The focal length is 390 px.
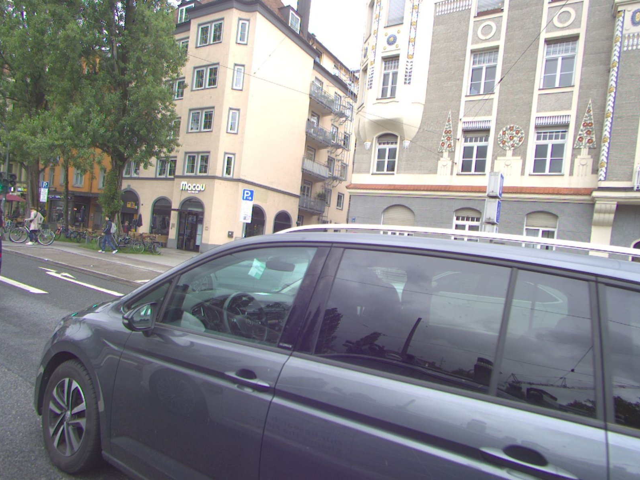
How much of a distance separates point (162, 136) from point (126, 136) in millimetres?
3577

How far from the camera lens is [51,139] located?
17.8 metres

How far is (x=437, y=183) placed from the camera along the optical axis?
1991cm

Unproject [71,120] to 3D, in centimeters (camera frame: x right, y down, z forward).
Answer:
(-1120, -516, 1807)

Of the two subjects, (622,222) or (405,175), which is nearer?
(622,222)

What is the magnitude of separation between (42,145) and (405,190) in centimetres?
1692

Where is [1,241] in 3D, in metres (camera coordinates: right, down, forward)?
(-5.41, 0.02, 6.78)

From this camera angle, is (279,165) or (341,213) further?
(341,213)

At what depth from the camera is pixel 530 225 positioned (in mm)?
17783

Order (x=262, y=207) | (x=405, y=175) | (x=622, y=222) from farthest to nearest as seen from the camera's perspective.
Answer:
(x=262, y=207)
(x=405, y=175)
(x=622, y=222)

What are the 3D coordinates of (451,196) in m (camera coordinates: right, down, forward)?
(6.50, -2.08, 19.45)

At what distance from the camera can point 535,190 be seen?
57.3ft

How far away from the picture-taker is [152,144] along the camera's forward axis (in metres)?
20.5

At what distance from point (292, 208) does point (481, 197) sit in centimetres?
1695

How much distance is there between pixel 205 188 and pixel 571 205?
71.4 feet

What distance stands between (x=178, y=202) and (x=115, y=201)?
7.75 metres

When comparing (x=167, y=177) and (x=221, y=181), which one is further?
(x=167, y=177)

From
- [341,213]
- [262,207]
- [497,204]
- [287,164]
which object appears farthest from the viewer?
[341,213]

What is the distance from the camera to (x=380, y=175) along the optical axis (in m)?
21.6

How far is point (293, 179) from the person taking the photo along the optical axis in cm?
3228

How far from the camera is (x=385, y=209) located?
846 inches

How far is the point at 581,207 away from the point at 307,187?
76.4 feet

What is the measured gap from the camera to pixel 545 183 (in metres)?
17.4
